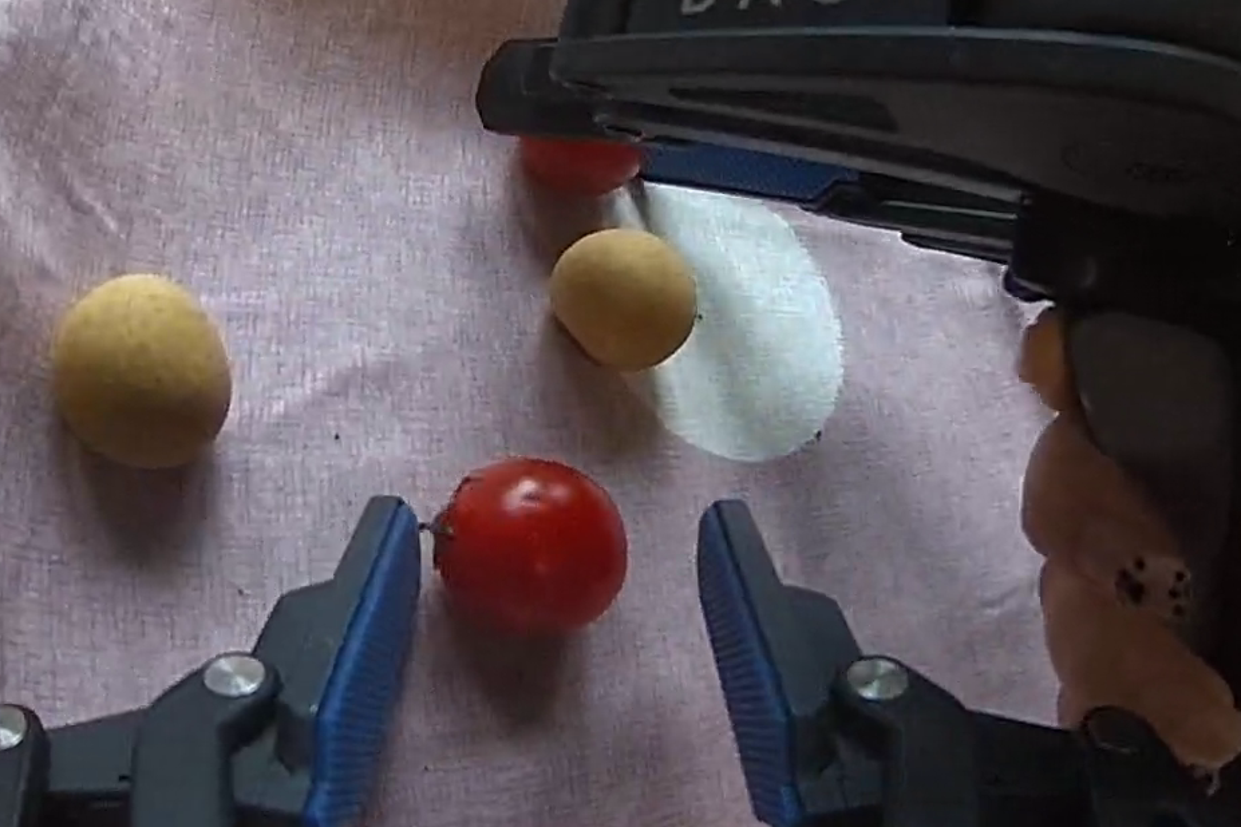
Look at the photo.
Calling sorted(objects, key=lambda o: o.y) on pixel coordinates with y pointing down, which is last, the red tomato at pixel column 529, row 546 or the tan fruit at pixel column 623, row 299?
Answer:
the red tomato
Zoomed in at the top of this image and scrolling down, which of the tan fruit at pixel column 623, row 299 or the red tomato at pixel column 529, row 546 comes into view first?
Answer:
the tan fruit
